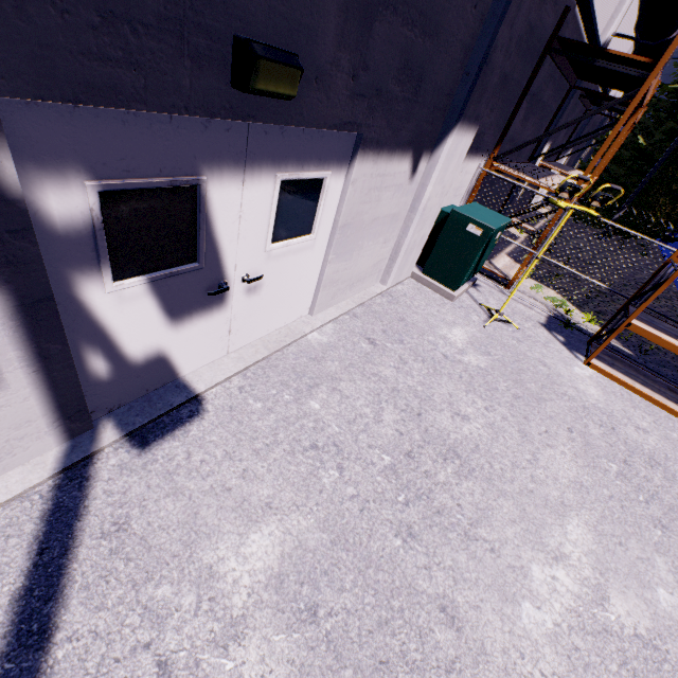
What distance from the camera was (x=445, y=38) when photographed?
3799 millimetres

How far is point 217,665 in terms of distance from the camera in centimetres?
216

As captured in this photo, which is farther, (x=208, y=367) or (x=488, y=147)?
(x=488, y=147)

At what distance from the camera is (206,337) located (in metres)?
3.63

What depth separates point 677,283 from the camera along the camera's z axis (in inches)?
519

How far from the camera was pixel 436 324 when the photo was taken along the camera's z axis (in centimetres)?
609

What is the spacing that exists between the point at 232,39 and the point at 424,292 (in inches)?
214

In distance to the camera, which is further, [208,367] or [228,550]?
[208,367]

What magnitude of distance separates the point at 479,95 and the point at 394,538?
18.9ft

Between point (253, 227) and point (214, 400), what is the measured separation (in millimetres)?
1852

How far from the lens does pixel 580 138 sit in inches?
383

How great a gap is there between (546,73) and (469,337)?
6.21 m

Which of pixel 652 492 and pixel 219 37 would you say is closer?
pixel 219 37

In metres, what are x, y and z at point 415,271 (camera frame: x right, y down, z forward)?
(1.62, -1.42, 7.17)

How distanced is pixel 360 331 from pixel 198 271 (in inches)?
111

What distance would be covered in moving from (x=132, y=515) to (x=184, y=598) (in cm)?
74

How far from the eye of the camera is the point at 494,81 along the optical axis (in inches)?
194

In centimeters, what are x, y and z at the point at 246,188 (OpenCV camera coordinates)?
(-80, -130, 292)

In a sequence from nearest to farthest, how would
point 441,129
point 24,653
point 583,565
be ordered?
point 24,653, point 583,565, point 441,129

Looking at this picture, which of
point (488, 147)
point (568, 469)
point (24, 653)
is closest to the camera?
point (24, 653)

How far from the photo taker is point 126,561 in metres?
2.43

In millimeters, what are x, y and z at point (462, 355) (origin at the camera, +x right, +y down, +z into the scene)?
(2028, 270, 5570)

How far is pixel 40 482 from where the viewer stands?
262 centimetres
